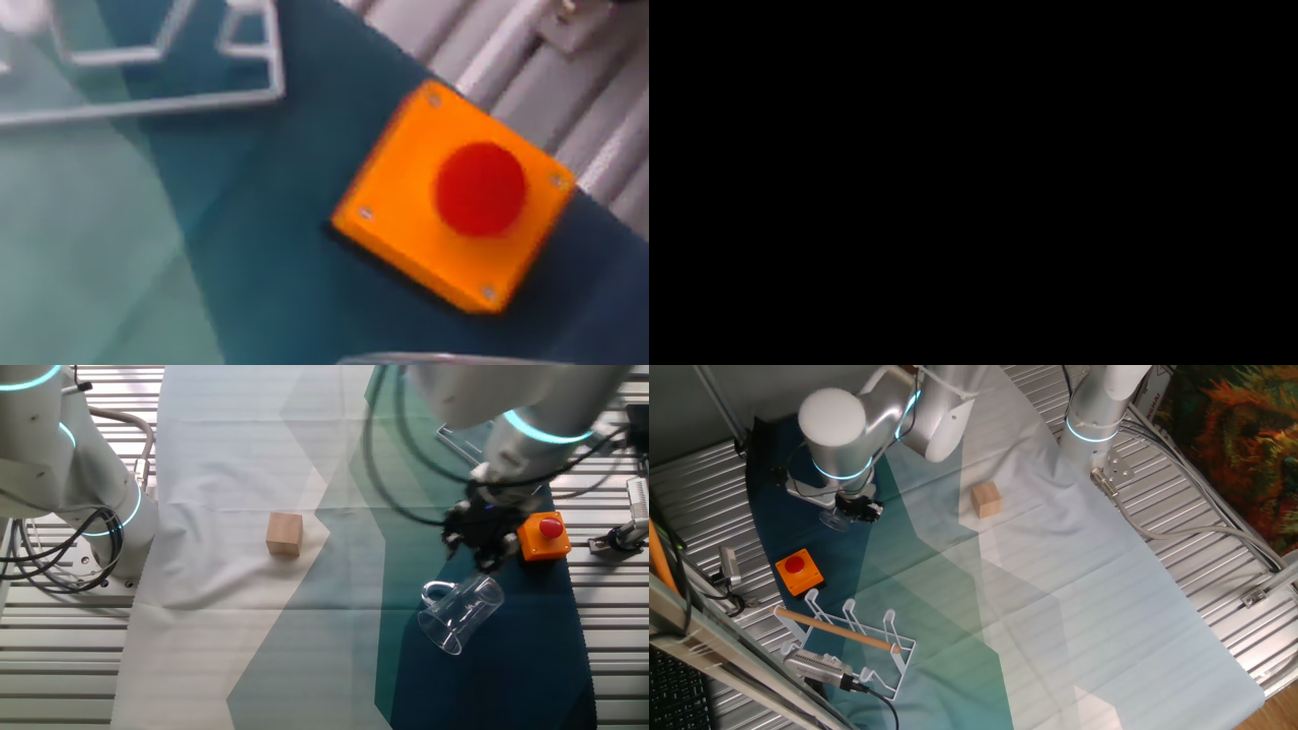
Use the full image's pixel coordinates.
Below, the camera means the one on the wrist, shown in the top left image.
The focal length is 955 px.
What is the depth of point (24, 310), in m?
0.49
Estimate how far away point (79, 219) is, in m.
0.49
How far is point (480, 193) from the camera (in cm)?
44.0
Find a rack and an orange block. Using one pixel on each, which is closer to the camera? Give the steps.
Rack: at (15, 43), depth ≈ 49.5 cm
Orange block: at (452, 196), depth ≈ 44.1 cm
Depths: 44.1 < 49.5
Answer: orange block
